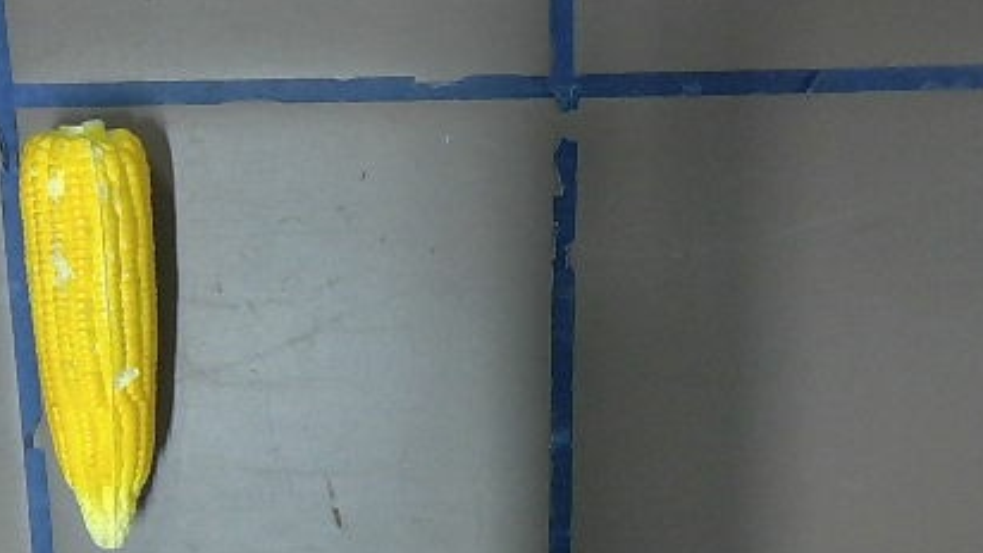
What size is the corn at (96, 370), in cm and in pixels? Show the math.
Real span: about 18.2 cm
Edge pixels: (80, 127), (109, 546)
Span in pixels = sqrt((109 - 80)^2 + (546 - 127)^2) = 420 px
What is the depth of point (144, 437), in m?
0.474
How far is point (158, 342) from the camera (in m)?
0.495
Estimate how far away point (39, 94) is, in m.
0.472
